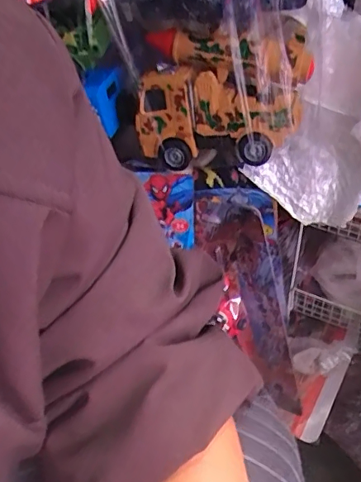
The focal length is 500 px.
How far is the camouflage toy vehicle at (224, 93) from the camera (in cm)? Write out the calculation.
Endpoints: (140, 77), (310, 76)
Actual span ≈ 15.2 cm
Span in pixels = √((310 − 140)² + (77 − 76)²) = 170 px
Distance = focal length × actual span / span in pixels = 500 × 15.2 / 170 = 44.7 cm
